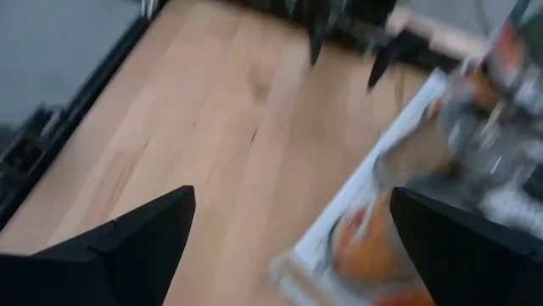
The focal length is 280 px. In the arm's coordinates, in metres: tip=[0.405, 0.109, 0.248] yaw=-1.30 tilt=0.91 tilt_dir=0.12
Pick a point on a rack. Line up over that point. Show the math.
Rack: at (356, 195)
Where the gripper would land: (237, 275)
Gap right in the picture ≈ 0.094 m
Gap up in the picture ≈ 0.056 m
Picture right, in the arm's axes = (cos(yaw), sin(yaw)) = (cos(-1.30), sin(-1.30)) = (0.267, -0.964)
Picture up, in the arm's axes = (-sin(yaw), cos(yaw)) = (0.964, 0.267)
Move = gap right · picture right + gap up · picture up = 0.094 · (0.267, -0.964) + 0.056 · (0.964, 0.267) = (0.079, -0.076) m
New position = tip + move = (0.405, 0.109) + (0.079, -0.076) = (0.484, 0.033) m
Distance to move = √(0.079² + (-0.076)²) = 0.110 m
Lined up already (within 0.02 m)? 0.110 ≥ 0.02, so no
